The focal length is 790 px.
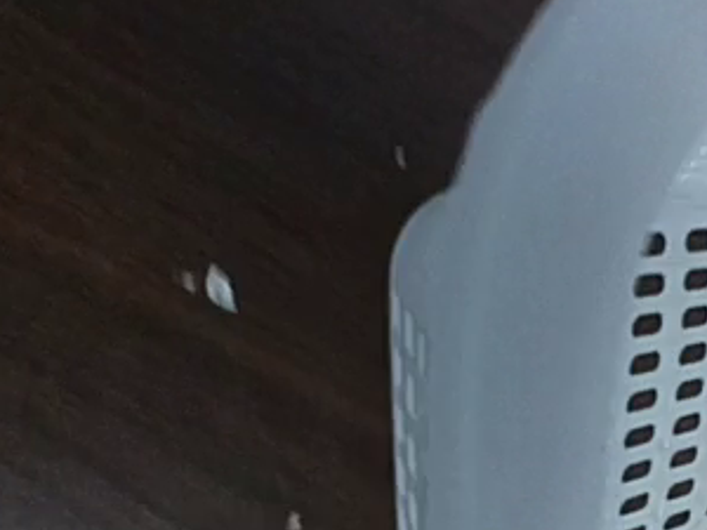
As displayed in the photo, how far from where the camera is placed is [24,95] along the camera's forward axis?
14.3 centimetres

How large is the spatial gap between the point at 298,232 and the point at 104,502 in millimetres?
70

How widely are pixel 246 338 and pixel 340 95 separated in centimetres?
5.4

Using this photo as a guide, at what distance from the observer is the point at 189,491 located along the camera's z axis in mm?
163

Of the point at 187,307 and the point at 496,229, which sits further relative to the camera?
the point at 187,307

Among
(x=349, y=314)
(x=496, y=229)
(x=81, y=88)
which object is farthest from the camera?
(x=349, y=314)

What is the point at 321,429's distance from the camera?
0.172 meters

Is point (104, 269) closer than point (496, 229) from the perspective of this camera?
No

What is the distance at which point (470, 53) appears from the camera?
0.174 metres

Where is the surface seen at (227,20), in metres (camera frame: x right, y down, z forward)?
(-0.026, -0.049, 0.155)

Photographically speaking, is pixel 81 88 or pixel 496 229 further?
pixel 81 88

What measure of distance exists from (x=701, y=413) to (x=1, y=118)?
0.580 feet

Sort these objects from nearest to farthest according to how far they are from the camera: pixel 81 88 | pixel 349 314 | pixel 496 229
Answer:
pixel 496 229, pixel 81 88, pixel 349 314

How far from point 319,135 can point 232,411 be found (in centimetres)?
6.0

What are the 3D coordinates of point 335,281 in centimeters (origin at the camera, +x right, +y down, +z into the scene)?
(-0.4, 0.3, 17.0)

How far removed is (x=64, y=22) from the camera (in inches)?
5.66

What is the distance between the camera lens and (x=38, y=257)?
0.485 feet

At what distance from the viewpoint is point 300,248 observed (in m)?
0.166

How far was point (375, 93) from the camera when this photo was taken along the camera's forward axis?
6.60 inches

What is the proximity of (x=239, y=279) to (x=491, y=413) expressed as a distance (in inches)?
4.32

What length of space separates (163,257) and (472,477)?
0.361 feet

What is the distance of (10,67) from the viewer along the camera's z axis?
141mm

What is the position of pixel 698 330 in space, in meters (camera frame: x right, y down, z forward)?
(0.085, 0.016, 0.182)
